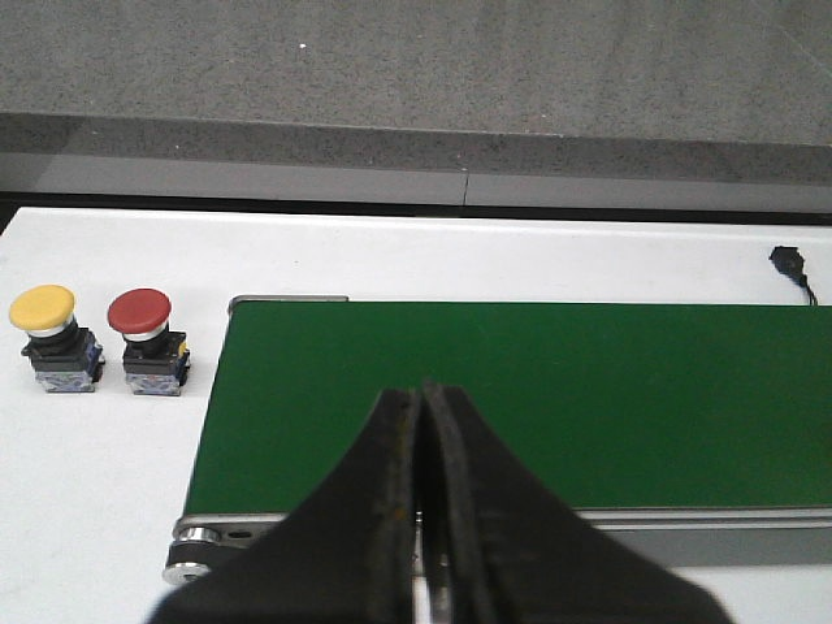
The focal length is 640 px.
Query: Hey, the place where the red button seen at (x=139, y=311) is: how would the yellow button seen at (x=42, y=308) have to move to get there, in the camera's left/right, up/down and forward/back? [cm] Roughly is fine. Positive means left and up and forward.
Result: (-6, 0, 0)
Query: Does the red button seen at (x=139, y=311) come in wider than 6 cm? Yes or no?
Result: no
